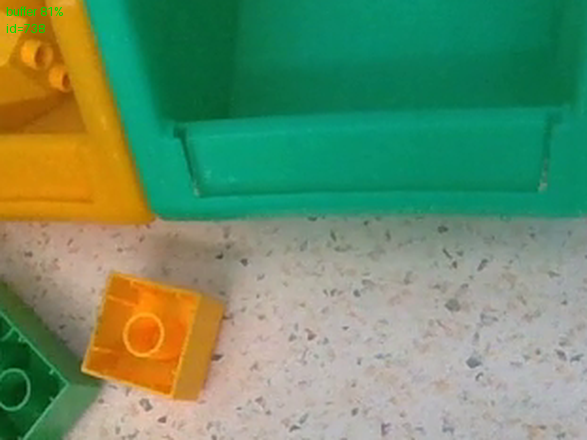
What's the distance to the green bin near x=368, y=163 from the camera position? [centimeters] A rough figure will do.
19 cm
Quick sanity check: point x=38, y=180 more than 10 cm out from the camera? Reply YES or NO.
YES
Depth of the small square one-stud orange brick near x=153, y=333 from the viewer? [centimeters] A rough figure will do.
21 cm
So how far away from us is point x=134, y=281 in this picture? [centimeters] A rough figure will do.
22 cm
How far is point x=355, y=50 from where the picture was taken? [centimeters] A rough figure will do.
24 cm
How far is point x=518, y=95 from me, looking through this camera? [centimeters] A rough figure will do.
22 cm
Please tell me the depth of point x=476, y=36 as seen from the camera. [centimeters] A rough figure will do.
23 cm
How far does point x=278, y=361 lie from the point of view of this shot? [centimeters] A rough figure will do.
22 cm
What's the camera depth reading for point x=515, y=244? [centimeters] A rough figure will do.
21 cm
